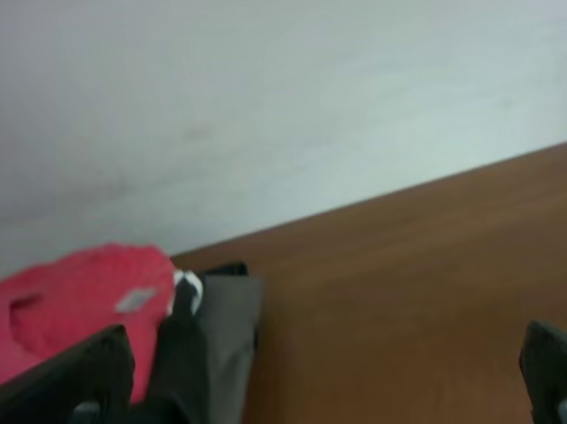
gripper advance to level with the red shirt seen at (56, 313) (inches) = 6.7
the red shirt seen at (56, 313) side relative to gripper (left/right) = left
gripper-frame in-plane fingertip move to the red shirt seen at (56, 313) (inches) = 8.4 to the left / 5.6 down
